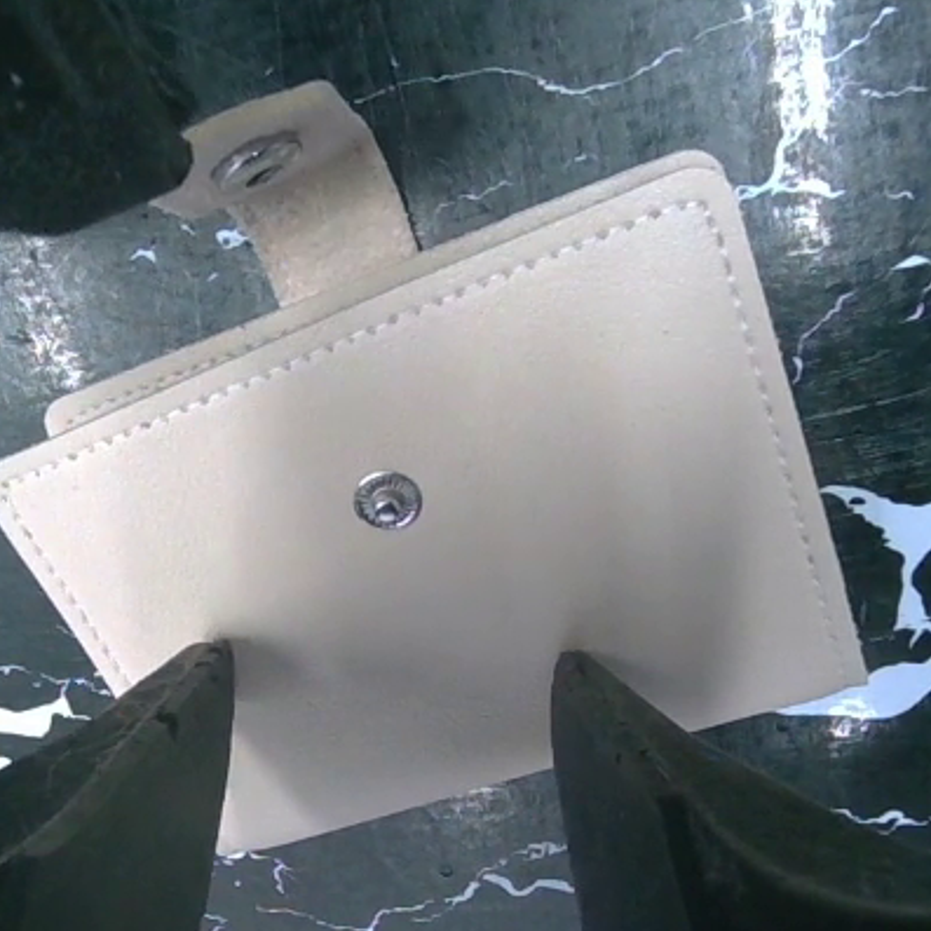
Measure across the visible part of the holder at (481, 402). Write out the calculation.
True size ~ 10.6 cm
Edges: (11, 541), (772, 334)
Size in pixels = sqrt((772 - 11)**2 + (541 - 334)**2) = 789 px
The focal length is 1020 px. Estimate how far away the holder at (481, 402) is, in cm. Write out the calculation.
Depth = focal length * true size / size in pixels = 1020 * 10.6 / 789 = 13.7 cm
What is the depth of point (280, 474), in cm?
13.6
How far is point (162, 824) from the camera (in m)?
0.107
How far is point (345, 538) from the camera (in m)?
0.139
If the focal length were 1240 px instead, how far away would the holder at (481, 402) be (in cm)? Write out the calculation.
Depth = focal length * true size / size in pixels = 1240 * 10.6 / 789 = 16.7 cm
